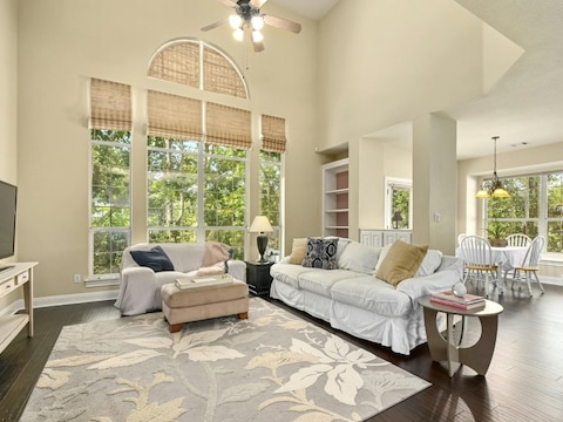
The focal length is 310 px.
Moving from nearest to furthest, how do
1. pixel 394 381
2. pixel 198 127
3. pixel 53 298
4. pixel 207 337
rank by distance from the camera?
pixel 394 381, pixel 207 337, pixel 53 298, pixel 198 127

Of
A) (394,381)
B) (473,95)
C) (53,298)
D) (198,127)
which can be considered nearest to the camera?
(394,381)

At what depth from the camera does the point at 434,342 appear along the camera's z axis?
2453 mm

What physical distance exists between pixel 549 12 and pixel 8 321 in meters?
5.00

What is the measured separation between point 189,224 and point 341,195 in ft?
10.0

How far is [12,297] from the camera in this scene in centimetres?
418

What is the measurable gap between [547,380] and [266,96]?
228 inches

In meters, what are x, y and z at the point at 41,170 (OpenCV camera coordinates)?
(-3.27, -0.54, 4.56)

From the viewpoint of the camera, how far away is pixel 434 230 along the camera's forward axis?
424 cm

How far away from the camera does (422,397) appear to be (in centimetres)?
197

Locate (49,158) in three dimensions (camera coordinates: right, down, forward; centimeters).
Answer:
(-319, -71, 461)

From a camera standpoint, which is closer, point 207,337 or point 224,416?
point 224,416

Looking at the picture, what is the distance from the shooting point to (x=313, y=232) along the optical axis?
6605mm

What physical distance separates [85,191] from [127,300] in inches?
74.2

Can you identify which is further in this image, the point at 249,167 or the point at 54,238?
the point at 249,167

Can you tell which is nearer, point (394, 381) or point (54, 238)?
point (394, 381)

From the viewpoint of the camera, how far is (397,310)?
2650 mm

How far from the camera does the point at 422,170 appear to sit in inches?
169

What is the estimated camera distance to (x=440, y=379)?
7.26ft

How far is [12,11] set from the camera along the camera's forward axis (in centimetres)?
433

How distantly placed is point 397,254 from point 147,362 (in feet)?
8.32

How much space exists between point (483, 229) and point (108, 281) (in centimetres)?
773

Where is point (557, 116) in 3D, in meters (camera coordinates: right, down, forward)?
(3.95, -1.35, 4.27)
